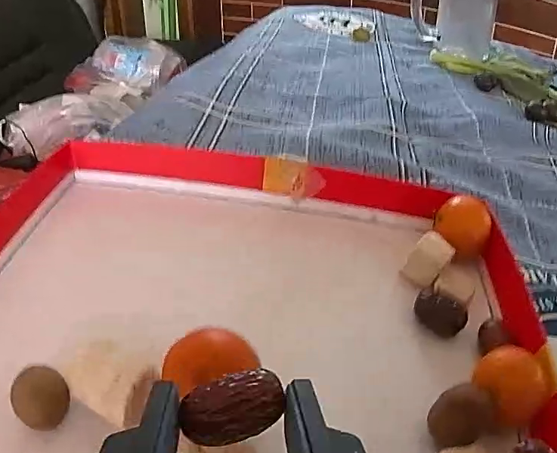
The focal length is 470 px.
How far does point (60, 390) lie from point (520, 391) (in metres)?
0.164

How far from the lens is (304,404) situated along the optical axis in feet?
0.336

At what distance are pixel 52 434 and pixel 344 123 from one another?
31.5 cm

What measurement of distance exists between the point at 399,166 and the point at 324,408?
8.09 inches

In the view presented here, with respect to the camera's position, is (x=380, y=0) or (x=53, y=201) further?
(x=380, y=0)

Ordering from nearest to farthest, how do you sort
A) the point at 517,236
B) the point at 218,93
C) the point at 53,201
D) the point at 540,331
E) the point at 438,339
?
the point at 540,331, the point at 438,339, the point at 53,201, the point at 517,236, the point at 218,93

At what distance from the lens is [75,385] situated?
140mm

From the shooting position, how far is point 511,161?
352 mm

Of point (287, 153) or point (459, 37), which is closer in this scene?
point (287, 153)

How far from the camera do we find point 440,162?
335mm

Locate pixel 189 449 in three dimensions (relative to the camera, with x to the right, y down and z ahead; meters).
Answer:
(-0.026, 0.067, 0.127)

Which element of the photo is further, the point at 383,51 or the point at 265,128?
the point at 383,51

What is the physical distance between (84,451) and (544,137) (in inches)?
17.99

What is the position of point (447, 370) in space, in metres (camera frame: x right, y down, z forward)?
(0.073, 0.059, 0.182)

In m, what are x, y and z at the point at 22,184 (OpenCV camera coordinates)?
(-0.135, -0.026, 0.221)

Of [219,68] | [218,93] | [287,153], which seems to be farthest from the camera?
[219,68]

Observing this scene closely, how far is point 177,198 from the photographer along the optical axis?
263 millimetres

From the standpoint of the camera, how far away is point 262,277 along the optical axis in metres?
0.217

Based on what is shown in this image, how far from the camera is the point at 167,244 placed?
23.1cm

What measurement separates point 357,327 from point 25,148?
2.580 ft

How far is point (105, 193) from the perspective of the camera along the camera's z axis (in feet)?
0.858

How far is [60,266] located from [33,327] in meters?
0.040

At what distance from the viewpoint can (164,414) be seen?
0.319ft
